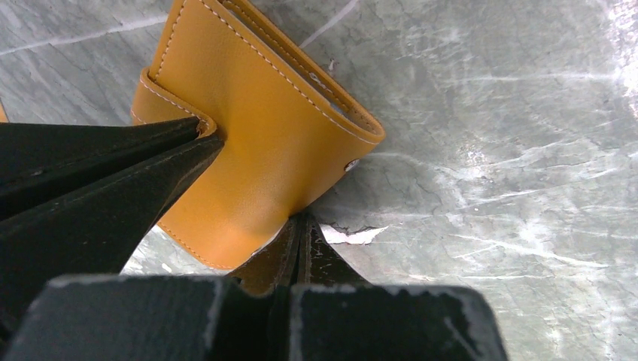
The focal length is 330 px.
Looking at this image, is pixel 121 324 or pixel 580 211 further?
pixel 580 211

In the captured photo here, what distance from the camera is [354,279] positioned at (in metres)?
0.077

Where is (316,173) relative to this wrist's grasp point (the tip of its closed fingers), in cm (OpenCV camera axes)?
(0.5, -2.1, -3.0)

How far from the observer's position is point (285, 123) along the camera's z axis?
11.1 centimetres

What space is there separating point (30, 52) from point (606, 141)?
0.227 metres

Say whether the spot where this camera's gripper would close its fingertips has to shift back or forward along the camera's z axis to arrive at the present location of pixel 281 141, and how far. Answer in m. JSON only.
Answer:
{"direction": "back", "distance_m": 0.034}

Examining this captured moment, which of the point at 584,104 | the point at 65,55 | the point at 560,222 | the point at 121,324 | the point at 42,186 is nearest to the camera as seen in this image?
the point at 121,324

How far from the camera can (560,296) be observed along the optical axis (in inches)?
5.27

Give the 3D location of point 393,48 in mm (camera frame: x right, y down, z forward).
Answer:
(23, -42, 100)

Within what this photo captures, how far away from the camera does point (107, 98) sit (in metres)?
0.147

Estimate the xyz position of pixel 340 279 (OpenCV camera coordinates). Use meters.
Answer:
(0.005, 0.023, 0.077)

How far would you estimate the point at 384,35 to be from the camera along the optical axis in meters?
0.099

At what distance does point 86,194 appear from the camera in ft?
0.235

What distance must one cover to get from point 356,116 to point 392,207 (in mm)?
44

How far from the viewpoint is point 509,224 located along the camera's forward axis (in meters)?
0.122

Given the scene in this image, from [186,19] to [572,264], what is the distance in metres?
0.165

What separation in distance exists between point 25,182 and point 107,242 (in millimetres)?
20

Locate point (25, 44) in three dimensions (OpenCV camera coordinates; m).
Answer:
(-0.130, -0.061, 0.144)

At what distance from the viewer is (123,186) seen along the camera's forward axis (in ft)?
0.258

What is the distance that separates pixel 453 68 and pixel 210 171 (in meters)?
0.096

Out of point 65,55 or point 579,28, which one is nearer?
point 579,28

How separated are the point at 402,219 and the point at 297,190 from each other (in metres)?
0.046

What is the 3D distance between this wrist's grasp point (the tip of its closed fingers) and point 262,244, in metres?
0.023

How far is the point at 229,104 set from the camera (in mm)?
114

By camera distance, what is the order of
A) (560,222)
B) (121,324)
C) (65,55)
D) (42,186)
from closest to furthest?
(121,324), (42,186), (560,222), (65,55)

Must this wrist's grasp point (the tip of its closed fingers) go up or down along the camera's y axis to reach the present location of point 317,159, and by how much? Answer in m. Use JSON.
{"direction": "up", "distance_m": 0.026}
